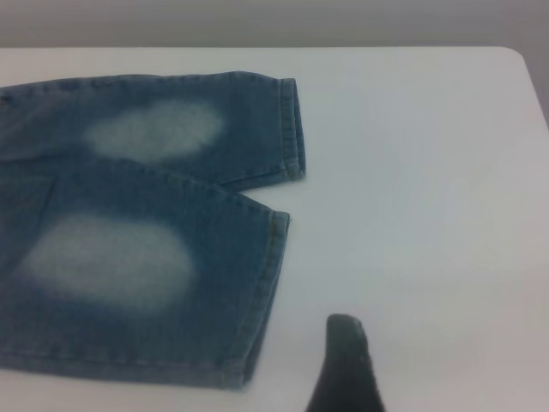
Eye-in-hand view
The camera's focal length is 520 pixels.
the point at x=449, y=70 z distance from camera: 69 cm.
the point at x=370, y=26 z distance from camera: 76 cm.
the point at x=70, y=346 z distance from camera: 46 cm.
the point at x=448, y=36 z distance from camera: 77 cm.
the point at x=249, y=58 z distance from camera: 73 cm.
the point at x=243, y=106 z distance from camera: 65 cm.
